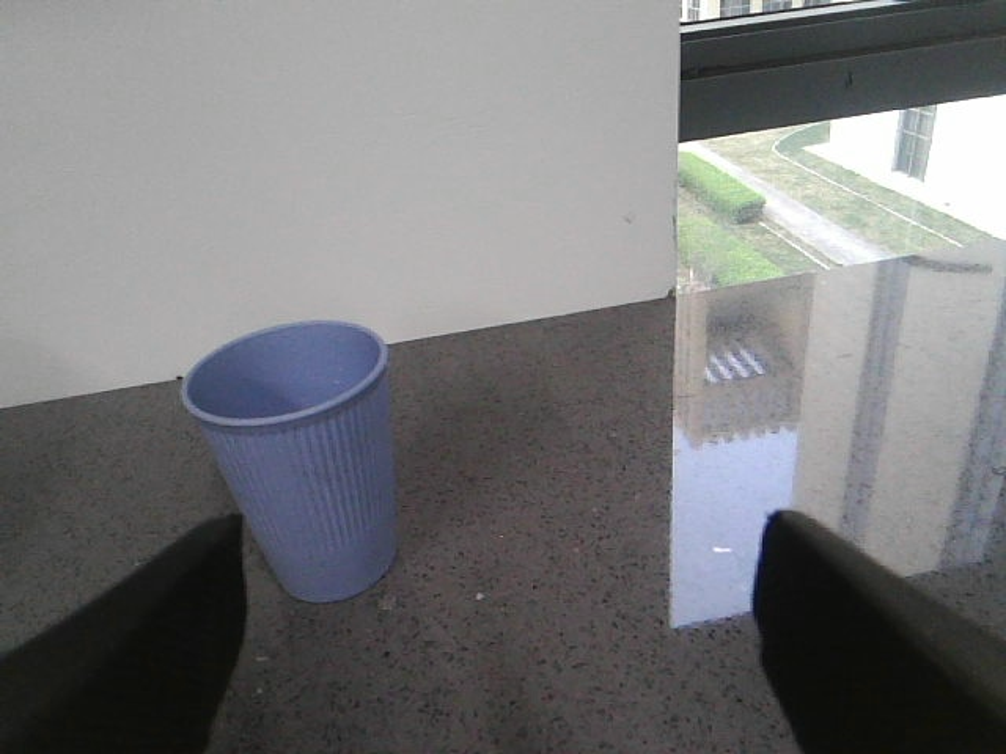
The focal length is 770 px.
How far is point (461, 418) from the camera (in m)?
0.462
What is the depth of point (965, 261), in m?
0.586
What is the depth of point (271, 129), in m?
0.484
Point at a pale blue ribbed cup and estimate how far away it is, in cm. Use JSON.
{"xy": [291, 376], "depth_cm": 35.1}
